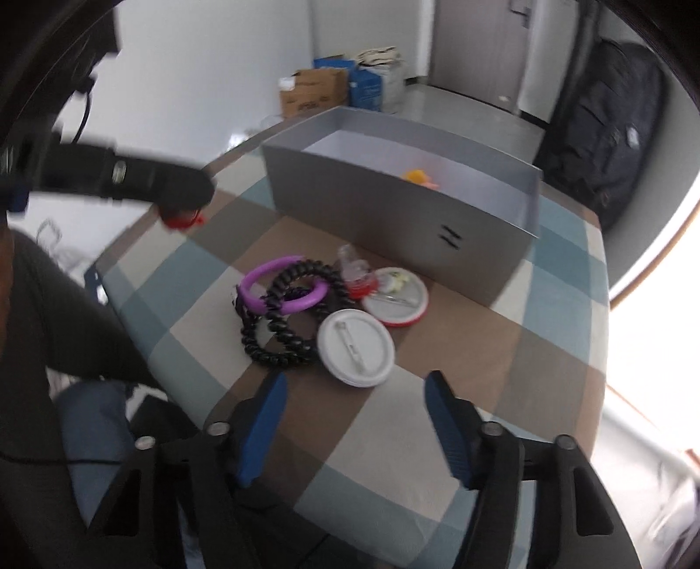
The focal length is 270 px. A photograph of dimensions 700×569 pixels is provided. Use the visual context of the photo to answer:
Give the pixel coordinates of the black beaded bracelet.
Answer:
(280, 333)

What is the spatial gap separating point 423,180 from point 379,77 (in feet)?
4.431

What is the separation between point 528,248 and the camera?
11.1 centimetres

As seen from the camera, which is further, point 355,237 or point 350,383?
point 355,237

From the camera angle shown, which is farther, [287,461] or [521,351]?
[521,351]

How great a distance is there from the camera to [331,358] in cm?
12.2

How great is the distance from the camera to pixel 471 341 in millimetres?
146

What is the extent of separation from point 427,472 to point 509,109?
8.548 feet

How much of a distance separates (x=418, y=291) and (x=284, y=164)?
4.77 inches

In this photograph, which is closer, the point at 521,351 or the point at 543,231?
the point at 521,351

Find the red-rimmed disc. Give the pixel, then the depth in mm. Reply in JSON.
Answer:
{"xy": [396, 296], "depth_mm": 157}

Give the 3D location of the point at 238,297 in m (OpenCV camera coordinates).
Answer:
(-0.062, -0.004, 0.133)

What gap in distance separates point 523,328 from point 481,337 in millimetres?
33

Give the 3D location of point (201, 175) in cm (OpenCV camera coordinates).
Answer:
(-5.8, -4.8, 8.0)

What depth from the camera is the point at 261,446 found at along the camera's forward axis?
0.250ft

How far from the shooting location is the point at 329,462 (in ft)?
0.366

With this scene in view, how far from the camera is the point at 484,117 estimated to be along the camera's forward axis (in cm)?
142.7

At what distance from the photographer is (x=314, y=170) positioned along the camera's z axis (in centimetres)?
15.0

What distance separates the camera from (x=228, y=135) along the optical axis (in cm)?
86.9
